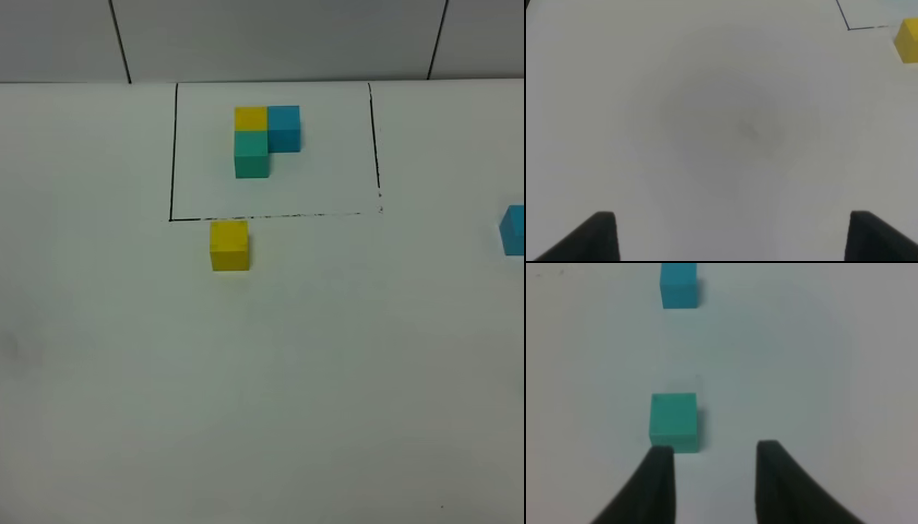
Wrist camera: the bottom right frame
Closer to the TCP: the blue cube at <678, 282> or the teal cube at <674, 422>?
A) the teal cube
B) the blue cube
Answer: A
